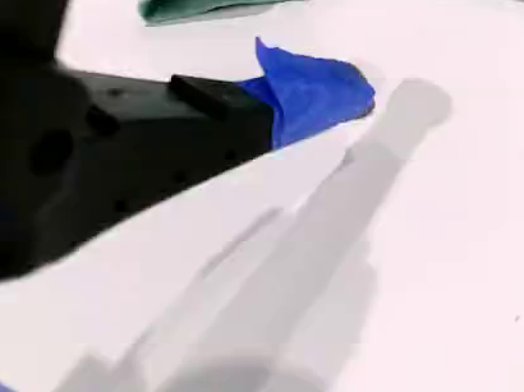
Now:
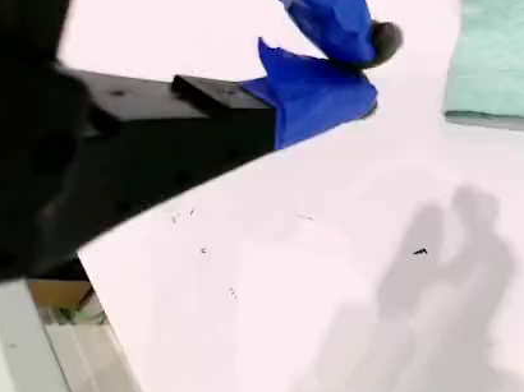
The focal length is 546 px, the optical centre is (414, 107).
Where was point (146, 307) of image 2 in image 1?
out of view
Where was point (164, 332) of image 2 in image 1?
out of view
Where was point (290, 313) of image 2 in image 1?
out of view
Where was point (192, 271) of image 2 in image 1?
out of view
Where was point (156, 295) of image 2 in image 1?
out of view
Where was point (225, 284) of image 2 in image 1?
out of view
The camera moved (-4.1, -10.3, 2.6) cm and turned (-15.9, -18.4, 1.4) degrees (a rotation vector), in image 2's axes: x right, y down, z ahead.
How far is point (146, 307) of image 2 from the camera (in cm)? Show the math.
Match in image 1: out of view, so can't triangulate
Estimated depth ≈ 27.0 cm
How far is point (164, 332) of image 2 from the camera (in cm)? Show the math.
Match in image 1: out of view, so can't triangulate
Estimated depth ≈ 25.5 cm
